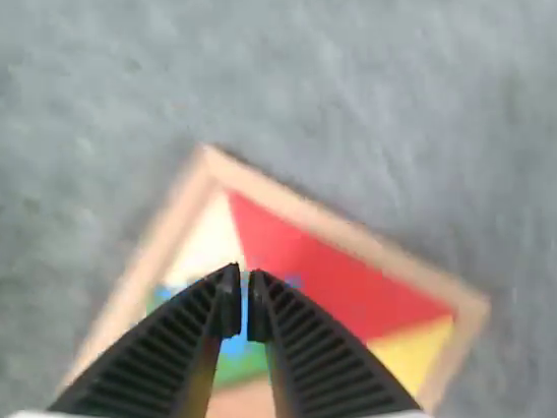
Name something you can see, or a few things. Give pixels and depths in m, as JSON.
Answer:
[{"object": "wooden tray", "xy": [350, 240], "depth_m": 0.168}, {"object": "red triangle", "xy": [334, 273], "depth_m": 0.169}]

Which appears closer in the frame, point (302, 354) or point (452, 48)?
point (302, 354)

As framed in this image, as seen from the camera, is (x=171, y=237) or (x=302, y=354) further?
(x=171, y=237)

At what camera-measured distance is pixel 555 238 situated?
181 mm

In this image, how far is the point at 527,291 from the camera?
181 millimetres

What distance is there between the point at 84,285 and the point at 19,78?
0.08 m

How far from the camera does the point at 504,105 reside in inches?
7.02

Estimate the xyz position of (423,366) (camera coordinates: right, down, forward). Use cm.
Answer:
(5.3, 5.8, 17.3)

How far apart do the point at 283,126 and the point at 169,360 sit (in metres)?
0.10

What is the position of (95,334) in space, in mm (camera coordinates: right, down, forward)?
(-67, 46, 168)

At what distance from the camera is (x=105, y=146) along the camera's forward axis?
16.7 cm

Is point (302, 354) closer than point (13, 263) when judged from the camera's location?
Yes

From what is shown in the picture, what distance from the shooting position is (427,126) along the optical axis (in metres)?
0.18

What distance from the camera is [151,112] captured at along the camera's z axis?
0.17 meters

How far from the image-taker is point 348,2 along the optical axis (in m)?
0.17

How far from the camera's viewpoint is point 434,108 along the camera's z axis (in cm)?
17.6

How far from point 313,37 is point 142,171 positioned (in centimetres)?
8.1

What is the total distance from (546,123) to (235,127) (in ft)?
0.39
